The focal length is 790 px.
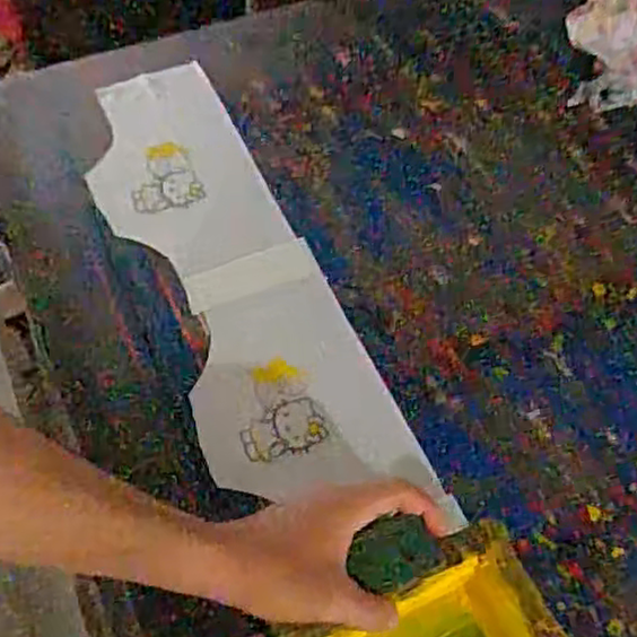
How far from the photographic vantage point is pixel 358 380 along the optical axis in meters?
0.654

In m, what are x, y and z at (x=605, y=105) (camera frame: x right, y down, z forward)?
(0.319, -0.236, 0.859)

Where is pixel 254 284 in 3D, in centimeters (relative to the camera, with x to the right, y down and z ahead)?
(-5.8, -3.1, 72.1)

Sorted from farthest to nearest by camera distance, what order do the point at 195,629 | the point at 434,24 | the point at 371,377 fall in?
1. the point at 434,24
2. the point at 371,377
3. the point at 195,629

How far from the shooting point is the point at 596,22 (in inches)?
34.47

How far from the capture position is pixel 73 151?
2.551ft

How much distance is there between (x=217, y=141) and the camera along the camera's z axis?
80.9cm

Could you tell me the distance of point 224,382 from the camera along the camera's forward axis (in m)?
0.652

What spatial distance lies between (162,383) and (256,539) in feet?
0.593

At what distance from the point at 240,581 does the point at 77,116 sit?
0.513 m

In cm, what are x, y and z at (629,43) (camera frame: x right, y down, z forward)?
(34.0, -30.1, 84.6)

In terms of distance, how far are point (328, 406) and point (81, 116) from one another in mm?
399

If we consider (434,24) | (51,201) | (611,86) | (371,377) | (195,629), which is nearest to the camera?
(195,629)

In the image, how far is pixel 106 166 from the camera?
77.3 cm

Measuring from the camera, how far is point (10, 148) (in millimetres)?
775

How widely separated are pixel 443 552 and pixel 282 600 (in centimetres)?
11.2

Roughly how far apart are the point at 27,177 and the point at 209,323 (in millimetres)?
229

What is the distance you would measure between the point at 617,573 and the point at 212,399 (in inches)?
13.37

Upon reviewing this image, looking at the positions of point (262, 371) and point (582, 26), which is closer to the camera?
point (262, 371)

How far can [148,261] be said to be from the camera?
28.44 inches

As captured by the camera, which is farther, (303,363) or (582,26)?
(582,26)

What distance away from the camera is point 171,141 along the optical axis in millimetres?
799

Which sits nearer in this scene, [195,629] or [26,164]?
[195,629]
